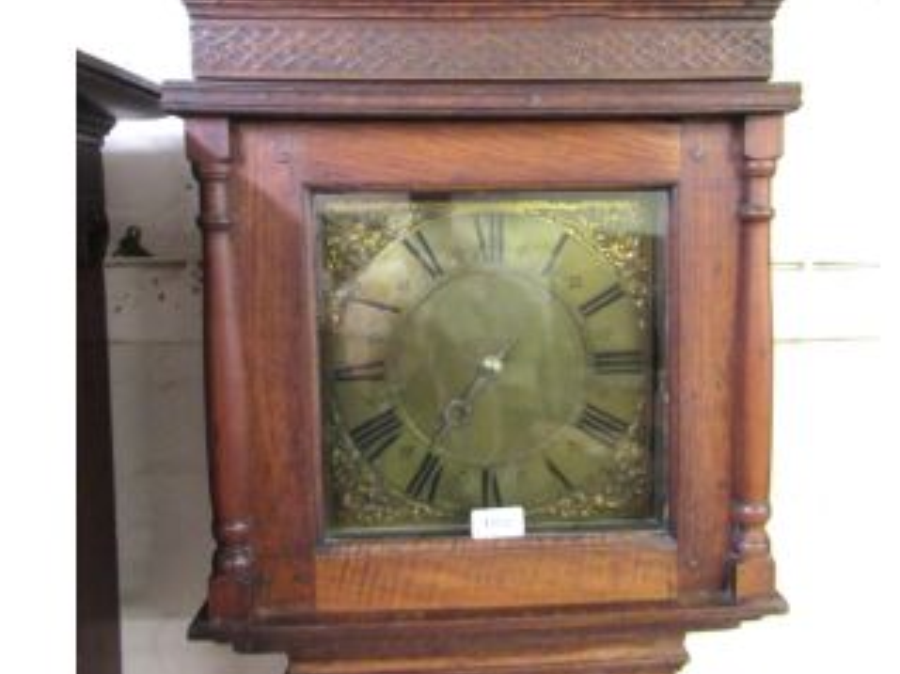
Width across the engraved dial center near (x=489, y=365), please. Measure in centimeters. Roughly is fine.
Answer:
Something like 16cm.
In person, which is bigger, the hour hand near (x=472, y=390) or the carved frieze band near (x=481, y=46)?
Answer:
The carved frieze band is bigger in reality.
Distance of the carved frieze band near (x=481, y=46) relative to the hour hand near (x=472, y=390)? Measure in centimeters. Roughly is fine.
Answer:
roughly 27cm
